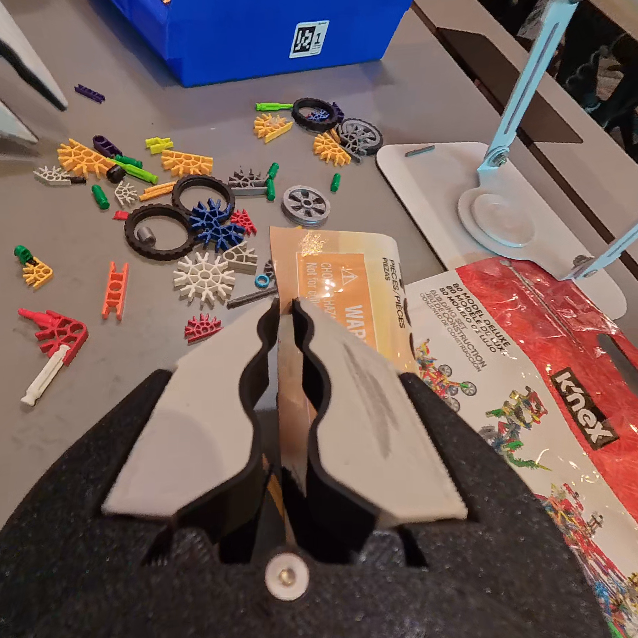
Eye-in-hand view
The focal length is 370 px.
Of the two, the surface at (633,280) and the surface at (267,285), the farther is the surface at (633,280).
From the lens, the surface at (286,27) is about 35 centimeters away.
The camera is separated from the surface at (243,620) by 4 centimeters.
